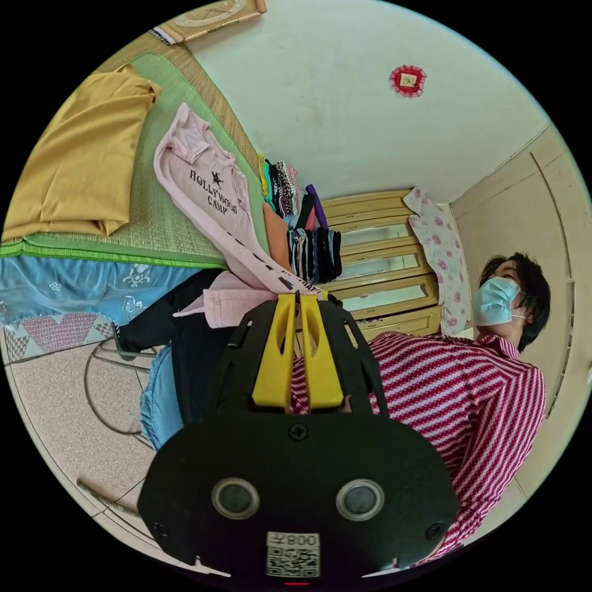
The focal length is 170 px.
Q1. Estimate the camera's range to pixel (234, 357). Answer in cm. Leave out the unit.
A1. 7.7

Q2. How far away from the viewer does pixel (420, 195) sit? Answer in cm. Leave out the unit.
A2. 135.7

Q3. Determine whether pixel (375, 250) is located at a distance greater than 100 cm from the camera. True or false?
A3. True

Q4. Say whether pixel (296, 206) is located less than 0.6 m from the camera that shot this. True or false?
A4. False

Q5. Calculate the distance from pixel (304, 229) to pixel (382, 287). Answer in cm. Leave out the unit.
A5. 92.9

